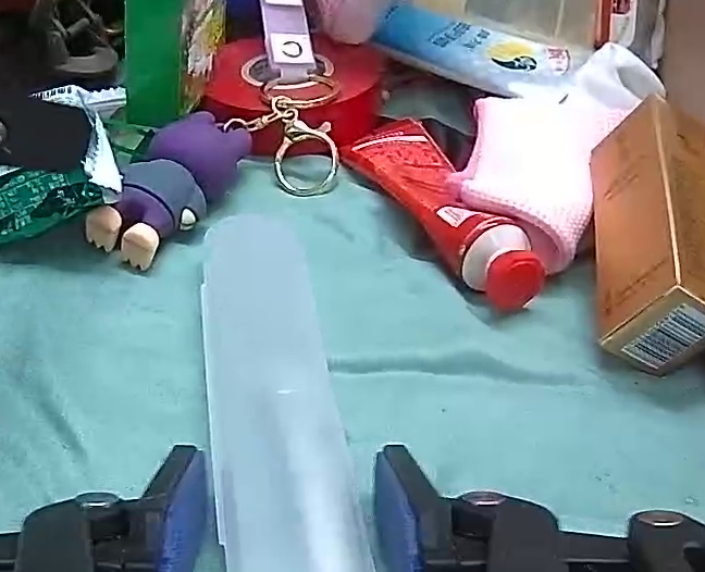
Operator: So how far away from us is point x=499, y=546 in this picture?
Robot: About 87 millimeters from the camera.
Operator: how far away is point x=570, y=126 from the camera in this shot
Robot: The camera is 271 millimeters from point x=570, y=126.
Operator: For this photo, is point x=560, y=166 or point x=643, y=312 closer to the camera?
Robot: Looks like point x=643, y=312.
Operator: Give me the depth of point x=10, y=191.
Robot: Its depth is about 222 millimeters.
